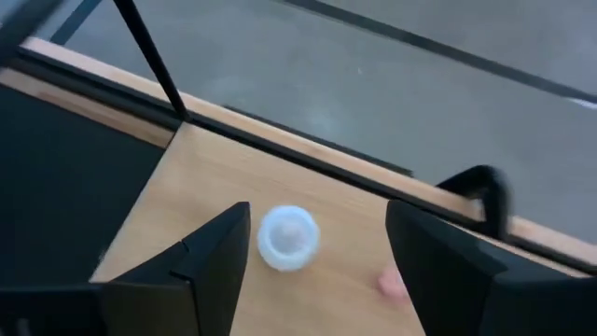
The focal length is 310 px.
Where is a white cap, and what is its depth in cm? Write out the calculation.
Location: (289, 230)
Edges: (257, 238), (318, 238)
Size in pixels = 318 − 257 = 61 px
True size ≈ 3.2 cm
Depth = focal length × true size / size in pixels = 310 × 3.2 / 61 = 16.3 cm
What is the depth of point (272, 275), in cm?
20.7
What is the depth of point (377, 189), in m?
0.262
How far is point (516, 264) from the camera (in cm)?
6.1
